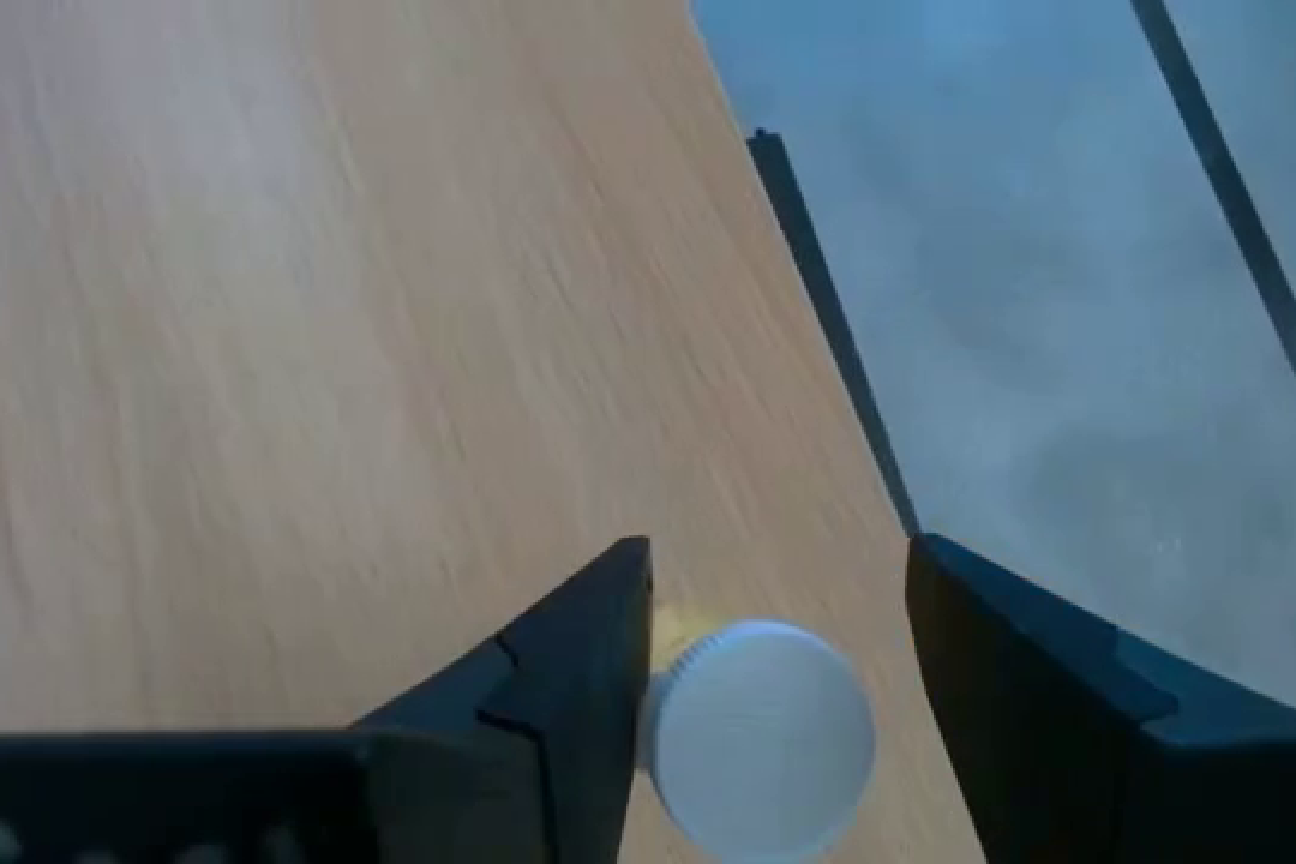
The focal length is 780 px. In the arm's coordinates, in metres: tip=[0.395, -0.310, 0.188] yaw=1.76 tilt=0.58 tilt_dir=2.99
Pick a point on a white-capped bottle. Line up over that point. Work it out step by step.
White-capped bottle: pixel (762, 738)
Where the gripper would land: (723, 569)
Error right in the picture ≈ -0.010 m (measured in the arm's xy plane; from this camera angle, the point appears right of the landing spot)
Error up in the picture ≈ -0.019 m
Picture right, in the arm's axes = (cos(yaw), sin(yaw)) = (cos(1.76), sin(1.76)) = (-0.188, 0.982)
Picture up, in the arm's axes = (-sin(yaw), cos(yaw)) = (-0.982, -0.188)
Move = error right * picture right + error up * picture up = -0.010 * (-0.188, 0.982) + (-0.019) * (-0.982, -0.188) = (0.021, -0.006) m
Target = tip + move = (0.395, -0.310) + (0.021, -0.006) = (0.416, -0.316) m
Length of the move = sqrt(0.021^2 + (-0.006)^2) = 0.022 m
Lined up to begin with (within 0.02 m)? 0.022 >= 0.02, so no
